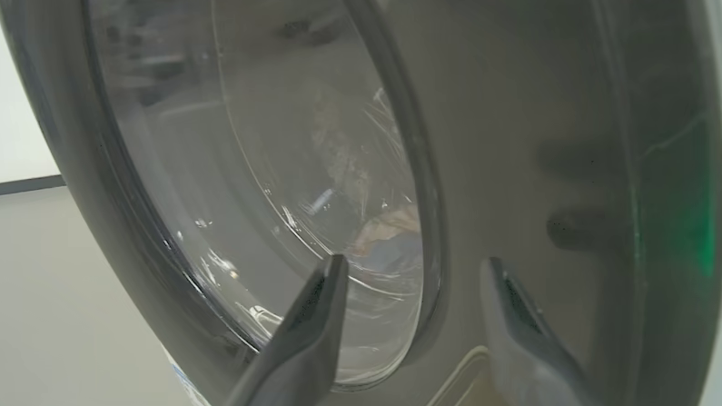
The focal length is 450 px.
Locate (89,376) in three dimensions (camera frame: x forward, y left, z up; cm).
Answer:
(75.1, 43.6, -28.1)

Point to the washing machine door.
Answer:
(528, 96)

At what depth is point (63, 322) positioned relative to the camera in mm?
885

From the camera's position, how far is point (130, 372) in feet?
2.42

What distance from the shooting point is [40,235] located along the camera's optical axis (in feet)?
3.80

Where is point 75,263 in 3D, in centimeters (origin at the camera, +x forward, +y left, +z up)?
(104.9, 63.7, -13.7)

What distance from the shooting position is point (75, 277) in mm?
1001

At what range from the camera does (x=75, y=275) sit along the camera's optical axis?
100.7 cm

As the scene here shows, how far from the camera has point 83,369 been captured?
764 millimetres

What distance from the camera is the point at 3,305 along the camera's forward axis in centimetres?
95.4

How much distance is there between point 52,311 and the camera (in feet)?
3.00
